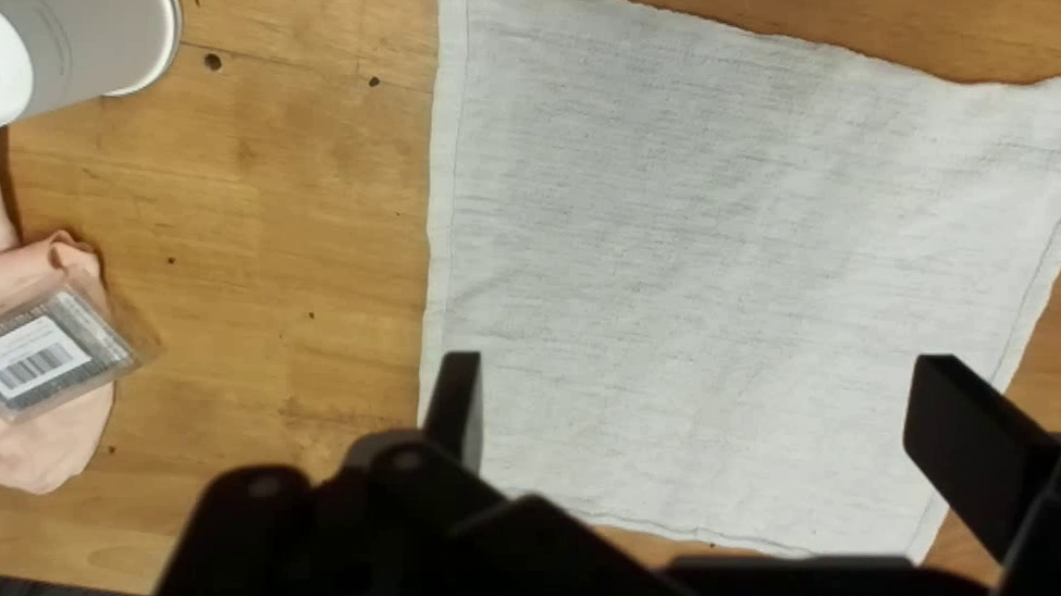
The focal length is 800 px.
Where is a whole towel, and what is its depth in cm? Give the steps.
Position in the image: (718, 234)
Opposite edges: (428, 228), (1030, 335)
Span in the image = √((1030 − 428)² + (335 − 228)²) = 611 px
Actual span ≈ 40.9 cm
Depth = focal length × actual span ÷ span in the image = 800 × 40.9 ÷ 611 = 53.6 cm
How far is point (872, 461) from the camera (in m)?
0.59
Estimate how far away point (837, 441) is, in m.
0.58
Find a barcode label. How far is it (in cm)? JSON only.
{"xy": [34, 355], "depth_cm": 53.4}
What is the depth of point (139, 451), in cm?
61.0
